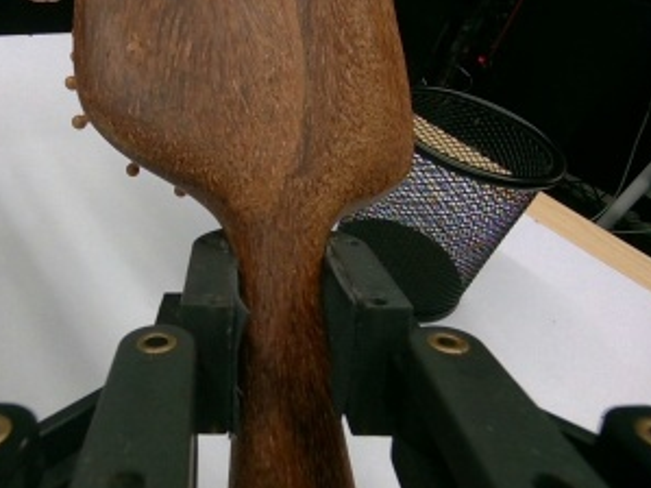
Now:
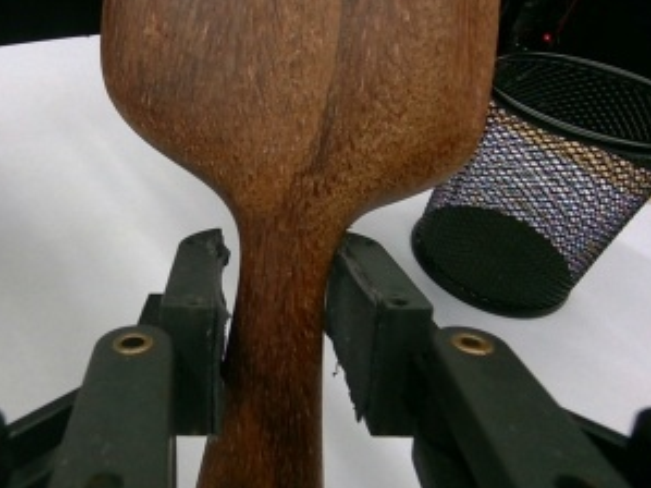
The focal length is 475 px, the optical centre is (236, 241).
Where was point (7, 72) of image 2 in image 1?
out of view
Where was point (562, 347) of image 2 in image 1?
hidden
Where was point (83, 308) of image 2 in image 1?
[17, 306]
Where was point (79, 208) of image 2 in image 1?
[15, 208]
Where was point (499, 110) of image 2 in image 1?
hidden
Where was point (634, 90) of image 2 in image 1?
[513, 126]
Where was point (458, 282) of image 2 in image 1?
hidden
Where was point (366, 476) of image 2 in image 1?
hidden
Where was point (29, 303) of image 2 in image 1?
out of view
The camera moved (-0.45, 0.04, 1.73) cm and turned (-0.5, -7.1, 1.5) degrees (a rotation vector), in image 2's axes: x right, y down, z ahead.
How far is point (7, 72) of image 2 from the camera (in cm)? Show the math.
Match in image 1: out of view, so can't triangulate
Depth by eye ≈ 37.2 cm
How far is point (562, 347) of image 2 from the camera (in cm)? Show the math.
Match in image 1: hidden, so can't triangulate
Depth by eye ≈ 22.0 cm
